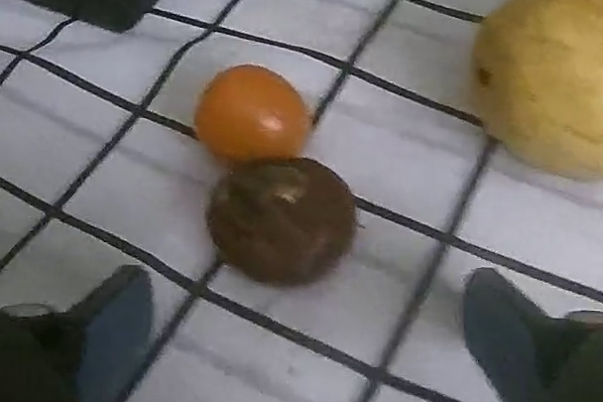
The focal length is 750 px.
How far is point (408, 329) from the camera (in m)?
0.162
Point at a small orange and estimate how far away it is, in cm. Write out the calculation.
Location: (255, 115)
Endpoints: (195, 119), (307, 107)
Span in the image = √((307 - 195)² + (119 - 107)²) = 113 px
Real span ≈ 2.8 cm
Distance = focal length × real span / span in the image = 750 × 2.8 / 113 = 18.6 cm
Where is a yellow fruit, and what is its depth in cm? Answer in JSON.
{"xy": [591, 75], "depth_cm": 15.8}
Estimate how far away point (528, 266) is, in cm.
17.1
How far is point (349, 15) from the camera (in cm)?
23.2
